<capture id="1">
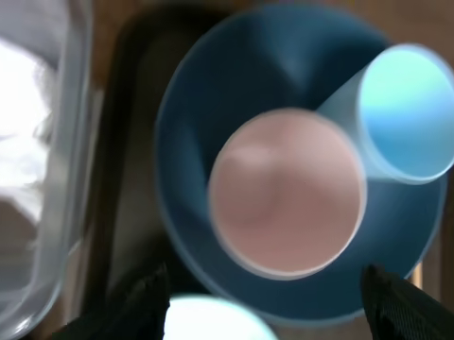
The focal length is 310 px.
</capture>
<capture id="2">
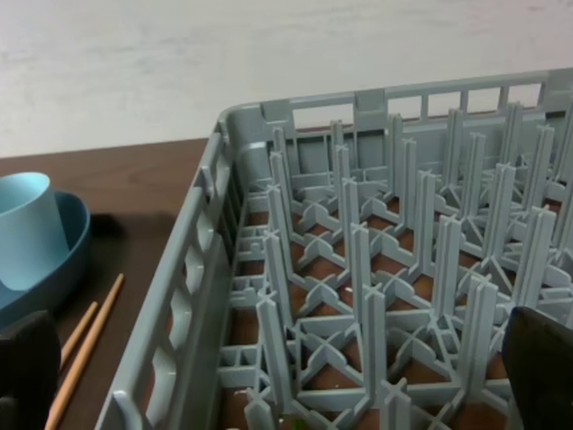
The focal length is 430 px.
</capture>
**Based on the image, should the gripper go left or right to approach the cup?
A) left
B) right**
A

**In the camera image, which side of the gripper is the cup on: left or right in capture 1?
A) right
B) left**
A

